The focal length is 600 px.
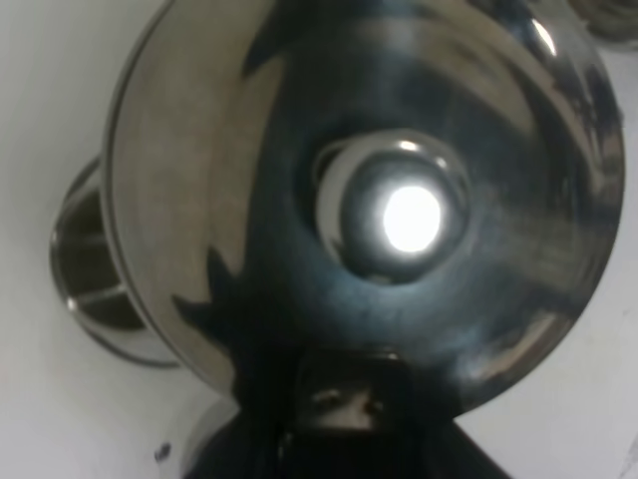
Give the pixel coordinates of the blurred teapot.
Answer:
(384, 212)

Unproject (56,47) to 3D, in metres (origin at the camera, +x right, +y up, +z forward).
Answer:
(-0.121, 0.088, 0.283)

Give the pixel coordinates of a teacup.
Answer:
(96,270)

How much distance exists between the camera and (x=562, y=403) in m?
0.242

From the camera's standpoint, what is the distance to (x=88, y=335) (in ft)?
0.944

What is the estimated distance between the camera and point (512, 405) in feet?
0.810

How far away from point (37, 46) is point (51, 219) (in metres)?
0.081

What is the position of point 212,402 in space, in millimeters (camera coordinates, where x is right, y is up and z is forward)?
(-48, -75, 278)

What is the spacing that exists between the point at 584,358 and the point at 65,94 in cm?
25.3

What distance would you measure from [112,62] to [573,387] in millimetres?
241

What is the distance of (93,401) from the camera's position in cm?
29.0

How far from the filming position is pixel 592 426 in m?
0.241

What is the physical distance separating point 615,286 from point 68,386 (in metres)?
0.246

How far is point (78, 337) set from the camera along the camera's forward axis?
0.949 ft

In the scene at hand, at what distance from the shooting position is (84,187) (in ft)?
0.910

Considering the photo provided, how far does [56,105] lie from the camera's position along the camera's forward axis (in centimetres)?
28.6
